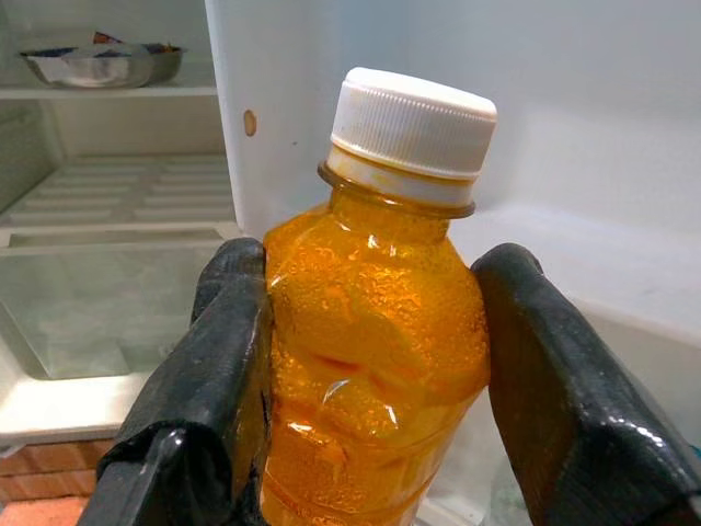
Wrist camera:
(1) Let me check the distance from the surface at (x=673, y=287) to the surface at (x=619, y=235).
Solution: Straight-line distance, the surface at (x=673, y=287) to the surface at (x=619, y=235): 4.0 centimeters.
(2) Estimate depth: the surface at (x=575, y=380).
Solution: The z-distance from the camera to the surface at (x=575, y=380) is 6.0 centimeters.
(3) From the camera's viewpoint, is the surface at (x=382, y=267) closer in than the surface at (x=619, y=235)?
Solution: Yes
